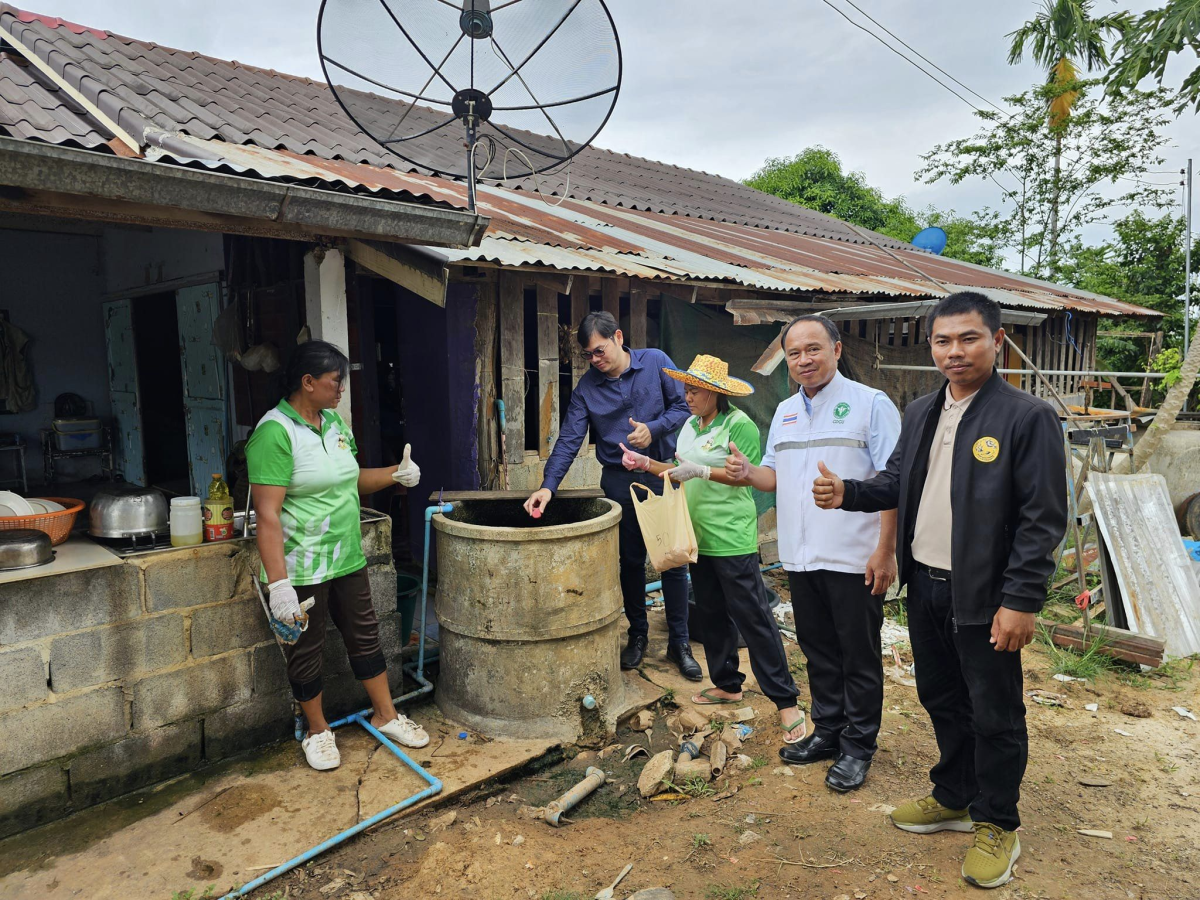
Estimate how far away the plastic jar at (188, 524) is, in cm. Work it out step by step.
Edge pixels: (186, 496), (186, 546)
Real size: about 22.9 cm
Apparent size = 546 - 496 = 50 px
Focal length: about 750 px
Depth = focal length * real size / apparent size = 750 * 22.9 / 50 = 343.5 cm
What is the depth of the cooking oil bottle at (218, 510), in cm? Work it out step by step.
Edge pixels: (218, 472), (218, 540)
Real size: about 32.5 cm
Apparent size = 540 - 472 = 68 px
Depth = focal length * real size / apparent size = 750 * 32.5 / 68 = 358.5 cm
